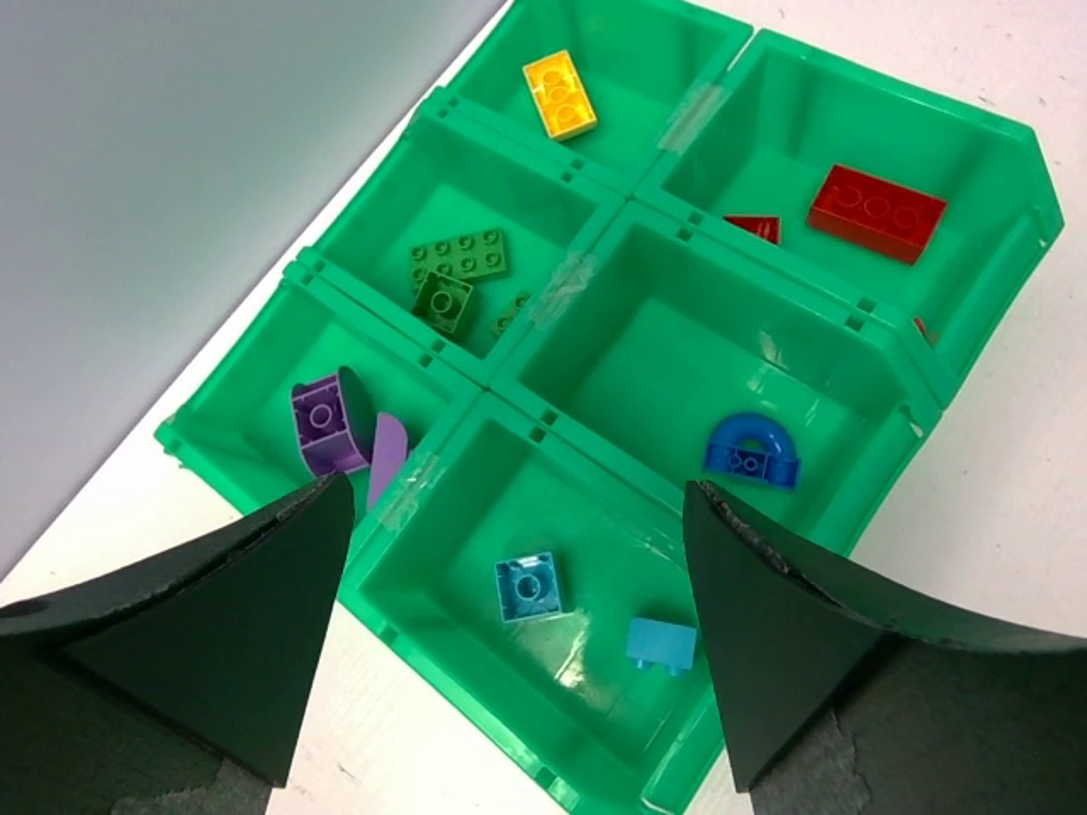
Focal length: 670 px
Input: If a cloth is pulled across the picture starting from the right edge, which gets covered first: the yellow brick at (561, 94) or the blue arch at (751, 452)?
Output: The blue arch.
Input: After flipping this image so left swaps with right, is the blue arch at (751, 452) on the left or right?
Output: Left.
Input: If y grows downward from the top of the photo, does the yellow brick at (561, 94) have a bigger y than the blue arch at (751, 452)?
Output: No.
